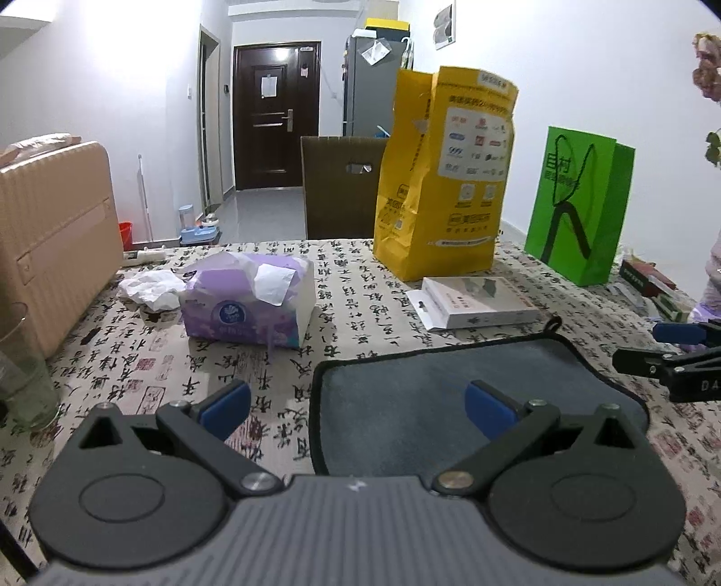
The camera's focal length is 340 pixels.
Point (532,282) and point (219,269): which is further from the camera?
Point (532,282)
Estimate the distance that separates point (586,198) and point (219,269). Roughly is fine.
57 cm
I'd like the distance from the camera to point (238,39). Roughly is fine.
322 cm
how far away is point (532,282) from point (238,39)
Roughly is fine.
475 cm
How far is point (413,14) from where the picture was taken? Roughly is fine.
213 cm
